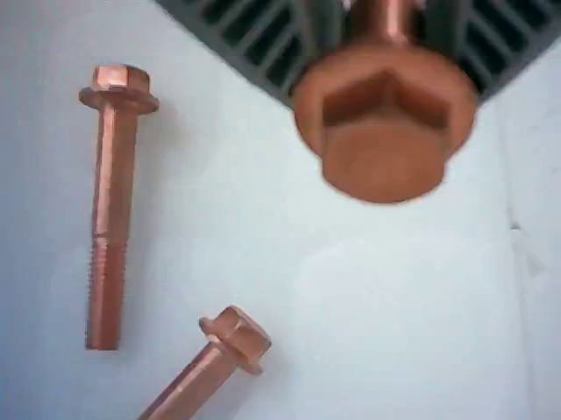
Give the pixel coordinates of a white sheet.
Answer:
(386, 315)

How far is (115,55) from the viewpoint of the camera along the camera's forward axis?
0.732 ft

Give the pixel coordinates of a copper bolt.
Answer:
(384, 132)
